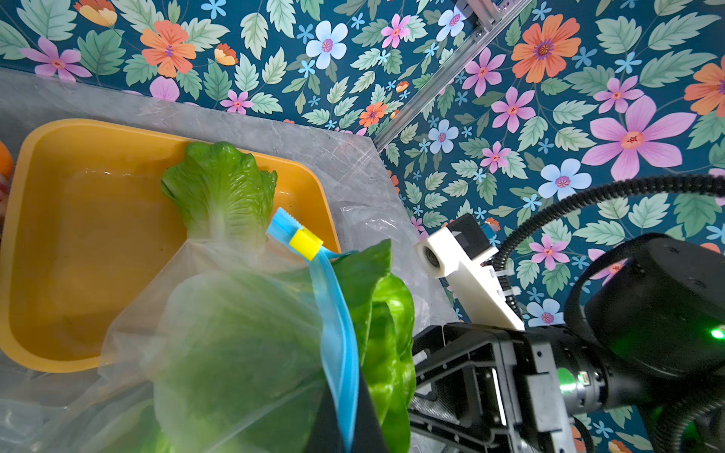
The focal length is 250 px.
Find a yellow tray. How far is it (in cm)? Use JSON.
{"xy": [94, 231], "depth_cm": 29.8}
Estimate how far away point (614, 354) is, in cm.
16.4
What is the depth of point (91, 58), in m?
0.356
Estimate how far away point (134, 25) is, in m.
0.348
